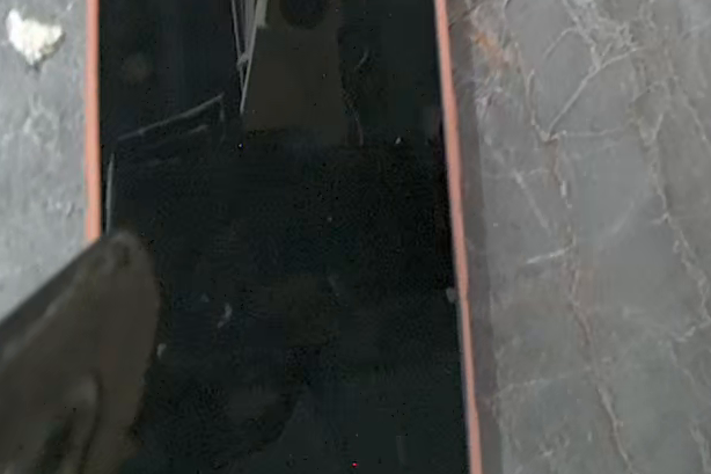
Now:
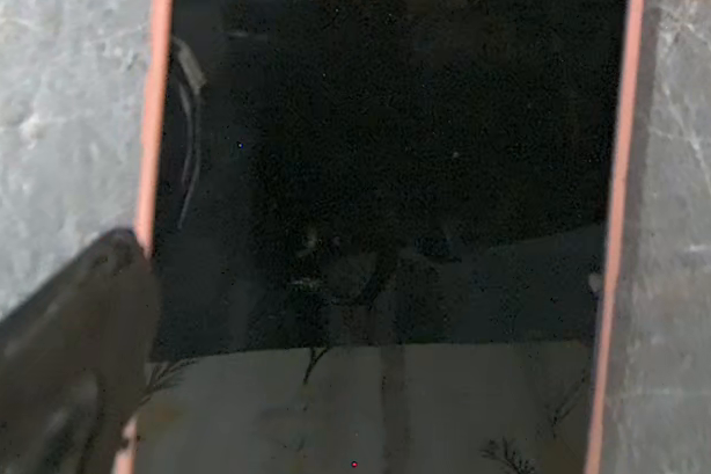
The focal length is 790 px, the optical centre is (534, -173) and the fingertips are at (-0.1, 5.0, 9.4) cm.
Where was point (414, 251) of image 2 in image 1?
[310, 312]
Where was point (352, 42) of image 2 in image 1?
[245, 154]
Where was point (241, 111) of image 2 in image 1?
[160, 223]
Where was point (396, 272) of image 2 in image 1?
[299, 337]
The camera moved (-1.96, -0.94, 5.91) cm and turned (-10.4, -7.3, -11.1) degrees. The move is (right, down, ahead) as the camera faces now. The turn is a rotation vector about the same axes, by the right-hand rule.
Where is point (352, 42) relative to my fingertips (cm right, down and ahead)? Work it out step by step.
Same point in image 1: (245, 154)
Lens distortion: small, but non-square pixels can throw off triangulation
Estimated depth ≈ 12.1 cm
Right of the camera ≈ -2.8 cm
Down from the camera ≈ 3.1 cm
From the fingertips = (right, down, depth) - fingertips = (-2.8, 3.1, 12.1) - (-0.1, 5.0, 9.4) = (-2.7, -1.9, 2.7) cm
Between the fingers? no
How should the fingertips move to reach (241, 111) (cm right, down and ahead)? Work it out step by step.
Same point in image 1: (160, 223)
Lens distortion: small, but non-square pixels can throw off triangulation
Estimated depth ≈ 11.8 cm
Right of the camera ≈ -4.4 cm
Down from the camera ≈ 4.0 cm
From the fingertips = (right, down, depth) - fingertips = (-4.4, 4.0, 11.8) - (-0.1, 5.0, 9.4) = (-4.3, -1.0, 2.4) cm
Between the fingers? no
